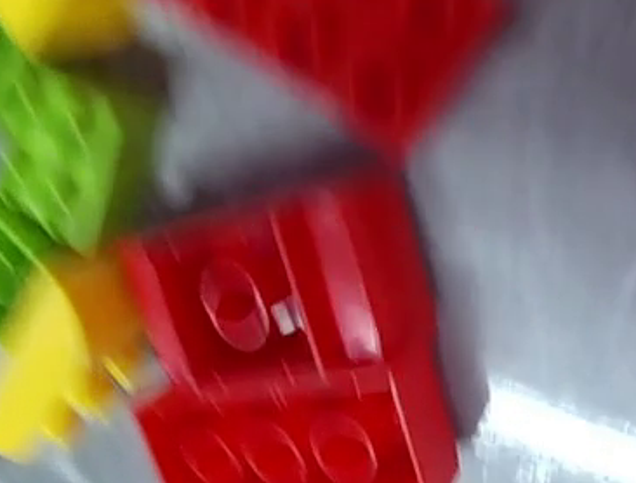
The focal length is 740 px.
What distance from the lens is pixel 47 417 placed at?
0.514 feet

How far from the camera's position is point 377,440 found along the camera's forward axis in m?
0.131

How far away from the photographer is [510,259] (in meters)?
0.135

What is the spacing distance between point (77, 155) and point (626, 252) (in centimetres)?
10.9

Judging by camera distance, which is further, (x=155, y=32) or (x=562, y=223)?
(x=155, y=32)

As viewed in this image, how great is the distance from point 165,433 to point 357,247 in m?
0.063

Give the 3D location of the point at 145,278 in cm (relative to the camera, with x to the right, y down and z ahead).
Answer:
(-3.5, 0.7, 14.5)

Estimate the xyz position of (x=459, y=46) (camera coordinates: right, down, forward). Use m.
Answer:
(0.021, -0.030, 0.110)

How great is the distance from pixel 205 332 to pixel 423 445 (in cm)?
4.7

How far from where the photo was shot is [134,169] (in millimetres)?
156

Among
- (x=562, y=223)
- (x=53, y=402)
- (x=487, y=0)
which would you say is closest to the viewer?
(x=487, y=0)

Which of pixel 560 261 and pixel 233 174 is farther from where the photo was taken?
pixel 233 174

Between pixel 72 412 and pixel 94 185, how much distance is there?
0.171 ft

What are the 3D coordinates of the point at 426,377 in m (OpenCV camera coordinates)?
(0.020, 0.025, 0.136)

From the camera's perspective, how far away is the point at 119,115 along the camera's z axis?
0.143 m

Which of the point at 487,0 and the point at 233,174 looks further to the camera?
the point at 233,174

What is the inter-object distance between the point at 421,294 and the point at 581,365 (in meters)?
0.034

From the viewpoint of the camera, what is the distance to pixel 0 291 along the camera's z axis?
6.51 inches

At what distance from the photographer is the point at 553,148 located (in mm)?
126

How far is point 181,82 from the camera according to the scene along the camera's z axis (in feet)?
0.507

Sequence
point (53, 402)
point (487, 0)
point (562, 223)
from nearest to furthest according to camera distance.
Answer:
point (487, 0)
point (562, 223)
point (53, 402)

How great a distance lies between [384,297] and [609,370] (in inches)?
1.82

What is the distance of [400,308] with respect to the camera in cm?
13.2
